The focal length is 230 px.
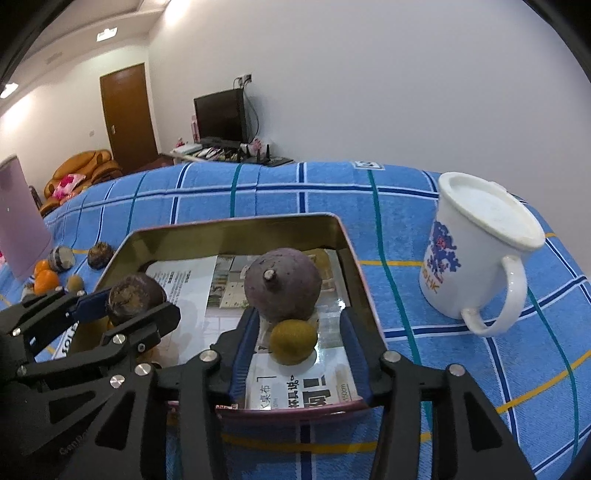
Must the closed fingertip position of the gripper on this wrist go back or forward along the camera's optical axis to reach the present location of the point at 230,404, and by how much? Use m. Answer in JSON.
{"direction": "back", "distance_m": 0.064}

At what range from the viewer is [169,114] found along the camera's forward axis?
252.8 centimetres

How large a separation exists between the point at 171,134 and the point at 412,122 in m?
3.412

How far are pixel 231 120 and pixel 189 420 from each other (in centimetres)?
185.9

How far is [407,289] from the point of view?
18.5 centimetres

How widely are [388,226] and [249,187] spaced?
0.154 meters

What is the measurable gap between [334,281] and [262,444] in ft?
0.446

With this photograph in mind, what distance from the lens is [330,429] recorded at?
103mm

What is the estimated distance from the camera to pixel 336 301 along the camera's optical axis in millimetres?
174

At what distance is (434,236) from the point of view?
0.502 feet

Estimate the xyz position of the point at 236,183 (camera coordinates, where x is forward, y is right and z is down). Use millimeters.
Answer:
(239, -69, -79)

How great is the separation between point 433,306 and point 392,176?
0.149 metres

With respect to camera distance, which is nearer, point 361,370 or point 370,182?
point 361,370

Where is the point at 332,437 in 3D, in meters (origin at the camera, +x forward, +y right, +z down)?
(0.099, 0.020, 0.106)

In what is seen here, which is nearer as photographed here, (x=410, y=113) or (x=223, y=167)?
(x=223, y=167)

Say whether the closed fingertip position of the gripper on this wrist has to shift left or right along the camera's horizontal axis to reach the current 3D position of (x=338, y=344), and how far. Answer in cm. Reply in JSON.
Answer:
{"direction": "right", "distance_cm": 2.7}

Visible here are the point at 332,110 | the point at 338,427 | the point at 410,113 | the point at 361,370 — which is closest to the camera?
the point at 361,370

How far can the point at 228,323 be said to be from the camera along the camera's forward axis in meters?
0.161

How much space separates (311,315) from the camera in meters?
0.165

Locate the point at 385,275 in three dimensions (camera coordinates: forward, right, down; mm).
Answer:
(199, 81, 19)

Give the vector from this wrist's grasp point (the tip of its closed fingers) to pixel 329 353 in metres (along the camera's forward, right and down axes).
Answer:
(0.012, 0.020, 0.030)

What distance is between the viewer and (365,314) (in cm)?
12.8

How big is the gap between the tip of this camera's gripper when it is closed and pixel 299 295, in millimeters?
14

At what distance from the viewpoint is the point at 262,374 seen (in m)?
0.130

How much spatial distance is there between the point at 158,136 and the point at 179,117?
1.429 meters

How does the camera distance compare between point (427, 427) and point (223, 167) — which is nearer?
point (427, 427)

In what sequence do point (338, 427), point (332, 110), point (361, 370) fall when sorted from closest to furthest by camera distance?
point (361, 370) < point (338, 427) < point (332, 110)
